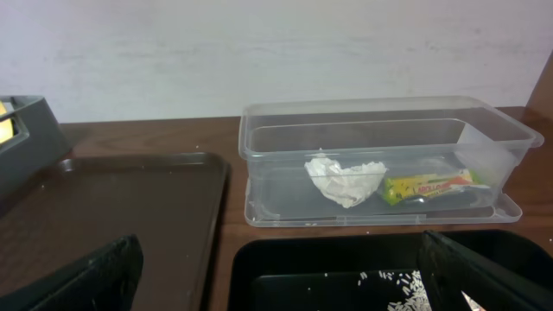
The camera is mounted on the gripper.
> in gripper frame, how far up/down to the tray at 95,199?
down: 14.6 centimetres
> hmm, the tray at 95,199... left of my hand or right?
left
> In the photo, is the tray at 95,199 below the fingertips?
no
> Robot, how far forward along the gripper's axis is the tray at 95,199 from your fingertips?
25.1 centimetres
